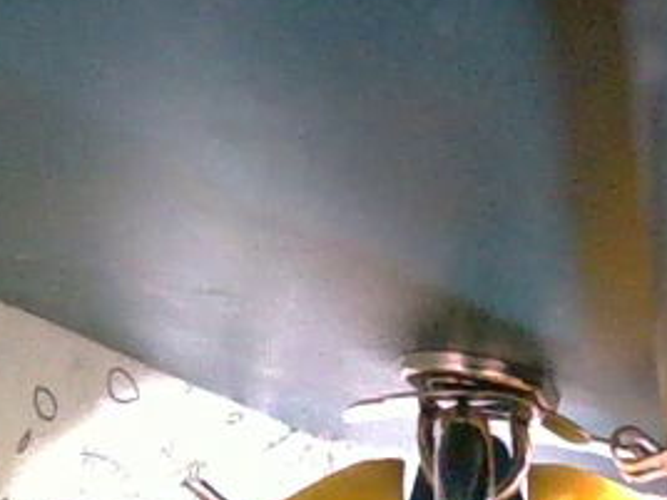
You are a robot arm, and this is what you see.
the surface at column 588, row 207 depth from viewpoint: 5.7 centimetres
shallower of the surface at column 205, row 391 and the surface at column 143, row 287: the surface at column 143, row 287
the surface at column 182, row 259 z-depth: 7.7 centimetres
